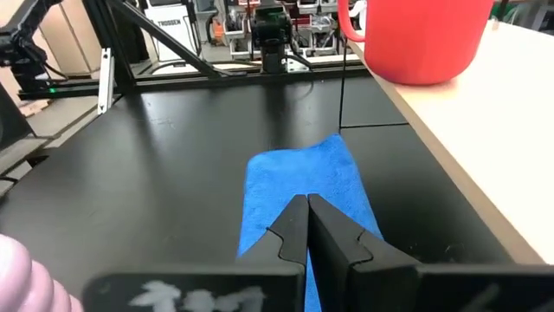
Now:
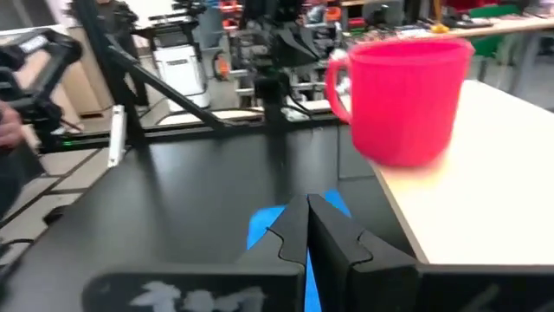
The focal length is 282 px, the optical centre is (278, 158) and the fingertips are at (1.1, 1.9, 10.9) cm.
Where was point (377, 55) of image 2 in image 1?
out of view
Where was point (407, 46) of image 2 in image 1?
out of view
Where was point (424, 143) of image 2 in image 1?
[445, 59]
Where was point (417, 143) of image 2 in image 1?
[438, 59]
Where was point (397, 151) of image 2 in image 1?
[415, 67]
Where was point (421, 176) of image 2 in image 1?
[440, 93]
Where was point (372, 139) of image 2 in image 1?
[388, 54]
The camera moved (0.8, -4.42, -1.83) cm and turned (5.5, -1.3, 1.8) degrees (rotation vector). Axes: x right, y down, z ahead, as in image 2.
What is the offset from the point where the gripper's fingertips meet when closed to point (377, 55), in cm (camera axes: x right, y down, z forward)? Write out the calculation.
In image 1: out of view, so can't triangulate
Depth ≈ 23.8 cm
Right of the camera = (x − centre x) × depth / focal length = (377 − 278) × 23.8 / 282 = 8.4 cm
Down from the camera = (y − centre y) × depth / focal length = (55 − 158) × 23.8 / 282 = -8.7 cm
From the fingertips = (right, down, depth) − fingertips = (8.4, -8.7, 23.8) − (1.1, 1.9, 10.9) = (7.3, -10.6, 12.9) cm
Between the fingers? no
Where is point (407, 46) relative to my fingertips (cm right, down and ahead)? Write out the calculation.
In image 1: out of view, so can't triangulate
Depth ≈ 23.1 cm
Right of the camera = (x − centre x) × depth / focal length = (407 − 278) × 23.1 / 282 = 10.6 cm
Down from the camera = (y − centre y) × depth / focal length = (46 − 158) × 23.1 / 282 = -9.2 cm
From the fingertips = (right, down, depth) − fingertips = (10.6, -9.2, 23.1) − (1.1, 1.9, 10.9) = (9.5, -11.1, 12.2) cm
Between the fingers? no
